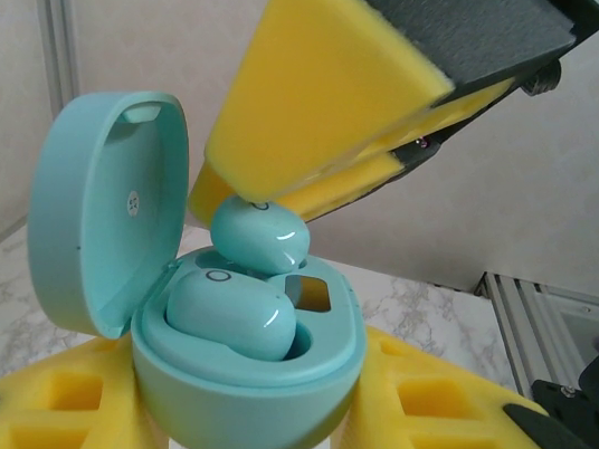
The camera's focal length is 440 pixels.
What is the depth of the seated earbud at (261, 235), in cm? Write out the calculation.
True size ~ 2.0 cm
Edges: (213, 221), (307, 249)
Size in the image = sqrt((307 - 213)**2 + (249 - 221)**2) = 98 px
Distance = focal length * true size / size in the image = 440 * 2.0 / 98 = 9.0 cm
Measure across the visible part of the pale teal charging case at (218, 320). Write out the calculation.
True size ~ 6.3 cm
Edges: (46, 138), (326, 435)
Size in the image = sqrt((326 - 46)**2 + (435 - 138)**2) = 408 px
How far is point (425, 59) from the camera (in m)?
0.065
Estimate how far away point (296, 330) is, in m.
0.074
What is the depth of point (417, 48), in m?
0.066
